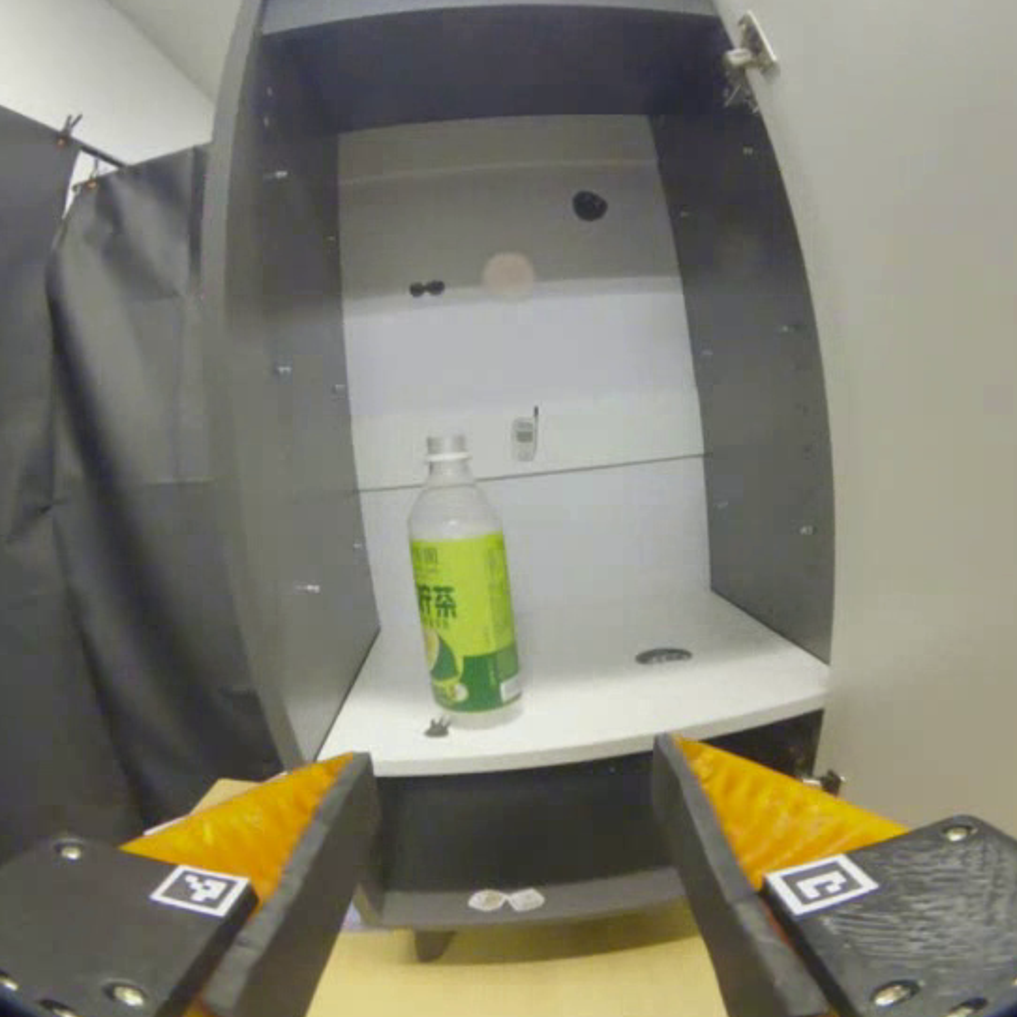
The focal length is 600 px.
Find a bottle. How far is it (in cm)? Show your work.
Position in the image: (456, 530)
Opposite edges: (416, 586), (507, 574)
Apparent size = √((507 - 416)² + (586 - 574)²) = 92 px
Real size ≈ 5.7 cm
Depth = focal length × real size / apparent size = 600 × 5.7 / 92 = 37.2 cm
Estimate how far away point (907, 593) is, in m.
0.266
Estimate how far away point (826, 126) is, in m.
0.277
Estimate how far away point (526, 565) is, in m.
0.606
